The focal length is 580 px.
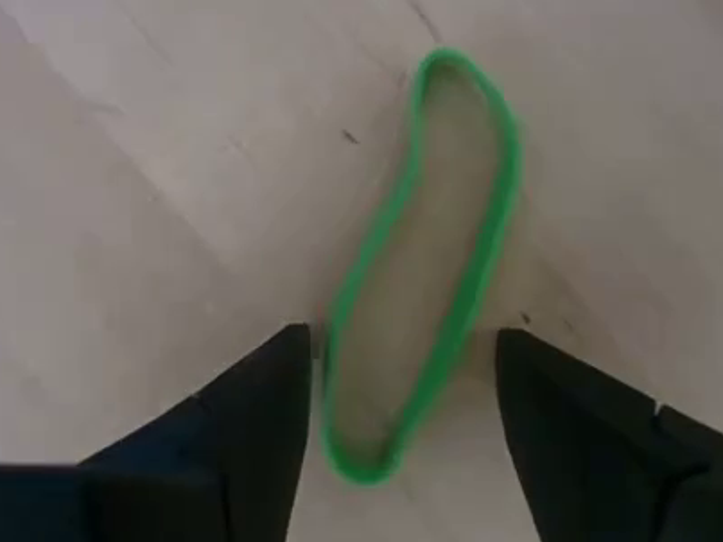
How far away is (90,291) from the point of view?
0.344 feet

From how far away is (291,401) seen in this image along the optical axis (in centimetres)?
8.7

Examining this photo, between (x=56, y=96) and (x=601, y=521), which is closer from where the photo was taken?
(x=601, y=521)

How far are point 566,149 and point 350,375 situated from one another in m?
0.053

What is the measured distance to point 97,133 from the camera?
101mm

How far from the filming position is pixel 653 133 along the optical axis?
0.096 metres

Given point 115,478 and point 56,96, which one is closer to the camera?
point 115,478

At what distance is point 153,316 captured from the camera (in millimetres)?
105

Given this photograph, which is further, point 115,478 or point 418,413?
point 418,413

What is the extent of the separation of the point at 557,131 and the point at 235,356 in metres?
0.068

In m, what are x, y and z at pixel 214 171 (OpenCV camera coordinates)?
(-0.026, -0.018, 0.101)

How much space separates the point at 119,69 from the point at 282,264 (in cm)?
4.5

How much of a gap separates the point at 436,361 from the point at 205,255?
1.77 inches

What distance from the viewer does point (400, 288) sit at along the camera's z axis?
10.2 cm

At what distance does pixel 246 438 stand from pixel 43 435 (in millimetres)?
65

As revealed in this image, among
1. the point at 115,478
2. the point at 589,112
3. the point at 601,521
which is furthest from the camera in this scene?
the point at 589,112

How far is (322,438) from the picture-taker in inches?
4.14

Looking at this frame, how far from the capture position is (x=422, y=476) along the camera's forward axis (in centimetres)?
10.5

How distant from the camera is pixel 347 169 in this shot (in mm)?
100

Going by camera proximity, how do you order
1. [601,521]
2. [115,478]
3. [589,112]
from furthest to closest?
[589,112] > [601,521] > [115,478]

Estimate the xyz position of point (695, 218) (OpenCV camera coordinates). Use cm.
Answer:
(5.5, -0.9, 9.8)

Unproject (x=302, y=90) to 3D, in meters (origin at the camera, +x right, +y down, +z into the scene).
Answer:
(-0.010, -0.031, 0.099)

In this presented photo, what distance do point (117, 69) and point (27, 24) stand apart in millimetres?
19
